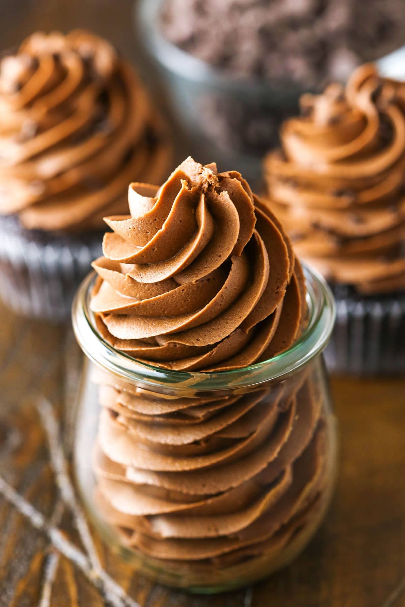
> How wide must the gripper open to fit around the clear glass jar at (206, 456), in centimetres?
7.2 cm
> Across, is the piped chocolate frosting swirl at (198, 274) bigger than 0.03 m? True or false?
true
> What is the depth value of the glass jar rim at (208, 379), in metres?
0.276 m
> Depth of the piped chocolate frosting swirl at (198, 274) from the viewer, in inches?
11.2 in
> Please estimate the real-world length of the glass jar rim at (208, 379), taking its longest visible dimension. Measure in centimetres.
6.5 cm
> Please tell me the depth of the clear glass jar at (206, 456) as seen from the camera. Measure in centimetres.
29.2 cm
